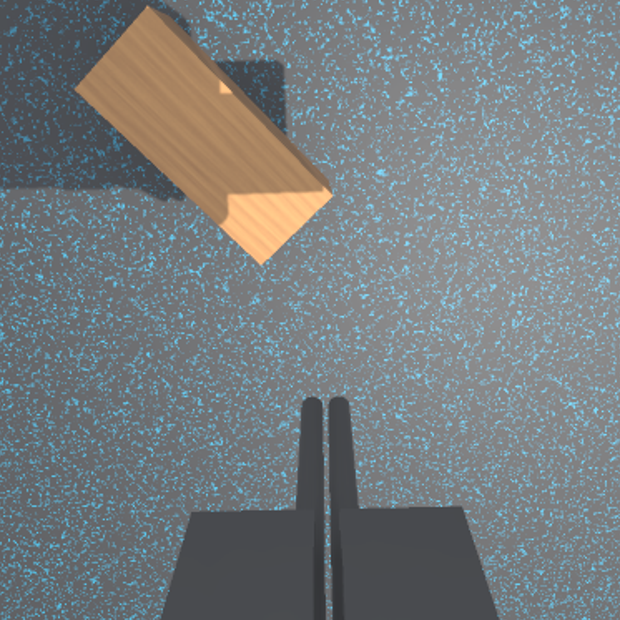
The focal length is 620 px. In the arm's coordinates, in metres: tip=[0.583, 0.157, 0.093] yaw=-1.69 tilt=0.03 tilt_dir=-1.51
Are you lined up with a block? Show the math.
Block: at (205, 133)
Where the gripper would land: (312, 256)
Offset right in the picture ≈ -0.030 m
Offset up in the picture ≈ 0.045 m
Picture right, in the arm's axes = (cos(yaw), sin(yaw)) = (cos(-1.69), sin(-1.69)) = (-0.119, -0.993)
Picture up, in the arm's axes = (-sin(yaw), cos(yaw)) = (0.993, -0.119)
Move = offset right × picture right + offset up × picture up = -0.030 × (-0.119, -0.993) + 0.045 × (0.993, -0.119) = (0.048, 0.024) m
New position = tip + move = (0.583, 0.157) + (0.048, 0.024) = (0.631, 0.181) m
Length of the move = √(0.048² + 0.024²) = 0.054 m
Lined up (within 0.02 m)? 0.054 ≥ 0.02, so no
